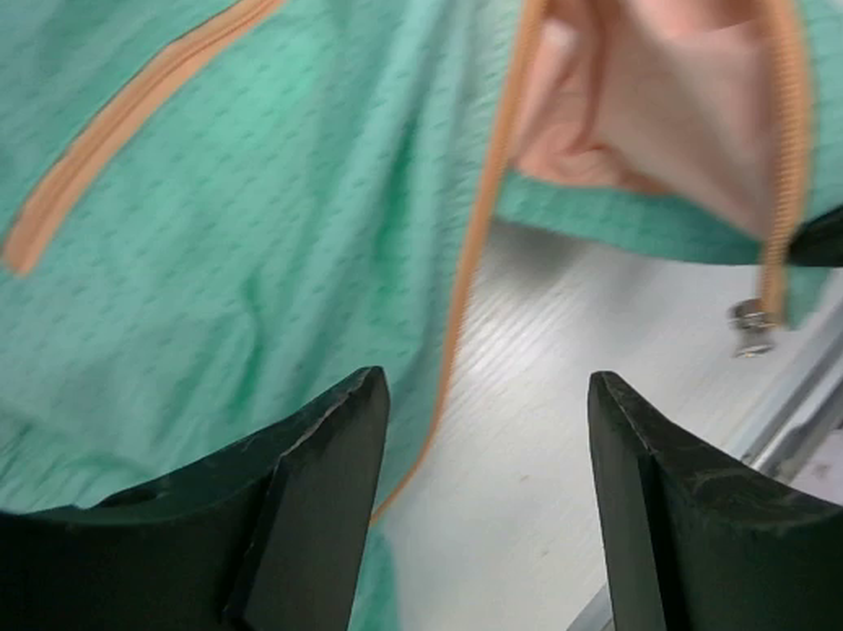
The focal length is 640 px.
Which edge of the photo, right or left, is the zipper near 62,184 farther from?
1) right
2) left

1

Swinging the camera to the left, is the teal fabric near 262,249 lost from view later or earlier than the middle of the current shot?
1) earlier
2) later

2

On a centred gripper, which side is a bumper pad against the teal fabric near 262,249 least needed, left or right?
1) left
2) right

2

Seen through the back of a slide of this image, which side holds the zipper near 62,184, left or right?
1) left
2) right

2

